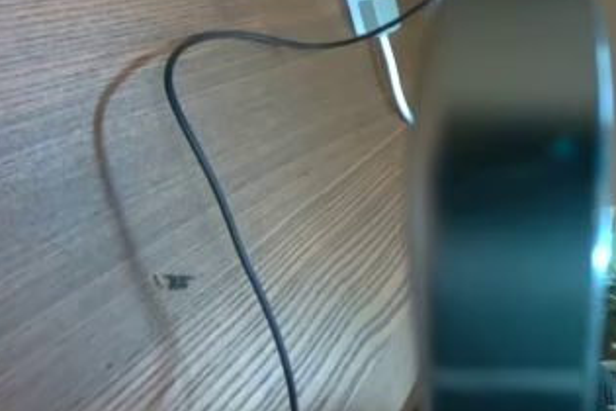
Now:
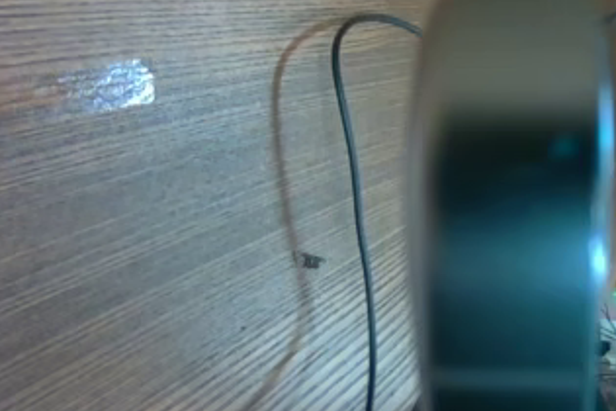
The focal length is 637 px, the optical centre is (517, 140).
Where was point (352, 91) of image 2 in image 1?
[191, 99]
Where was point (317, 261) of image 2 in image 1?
[185, 280]
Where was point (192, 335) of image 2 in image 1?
[48, 385]
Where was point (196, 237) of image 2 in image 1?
[31, 284]
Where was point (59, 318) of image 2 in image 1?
out of view
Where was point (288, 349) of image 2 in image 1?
[169, 375]
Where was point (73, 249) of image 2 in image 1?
out of view
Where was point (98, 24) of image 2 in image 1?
out of view
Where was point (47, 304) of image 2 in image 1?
out of view
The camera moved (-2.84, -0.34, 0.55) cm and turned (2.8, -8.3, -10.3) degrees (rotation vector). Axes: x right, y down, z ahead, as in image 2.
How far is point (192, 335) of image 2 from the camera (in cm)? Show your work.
In image 1: (48, 385)
Lens distortion: too large to triangulate
Depth by eye ≈ 27.2 cm
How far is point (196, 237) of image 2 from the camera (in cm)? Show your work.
In image 1: (31, 284)
Lens distortion: too large to triangulate
Depth by eye ≈ 27.4 cm
